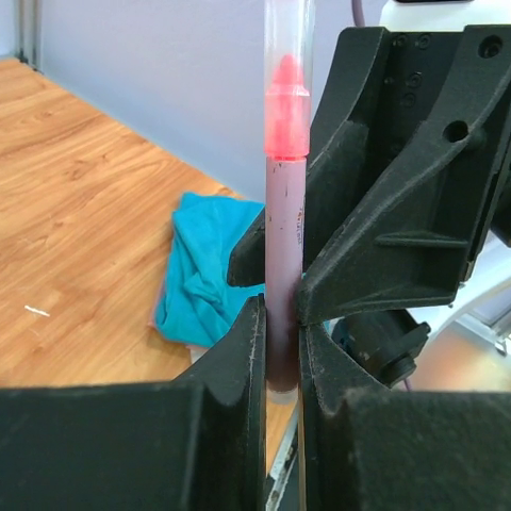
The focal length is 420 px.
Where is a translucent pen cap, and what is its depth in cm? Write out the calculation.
Location: (287, 48)
Edges: (265, 79), (311, 80)
Span in pixels = sqrt((311 - 265)**2 + (80 - 79)**2) = 46 px
Physical span ~ 1.1 cm
Distance from the camera = focal length * physical span / span in pixels = 420 * 1.1 / 46 = 10.0 cm
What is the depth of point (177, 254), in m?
0.534
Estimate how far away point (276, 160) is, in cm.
10.8
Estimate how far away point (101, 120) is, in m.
0.715
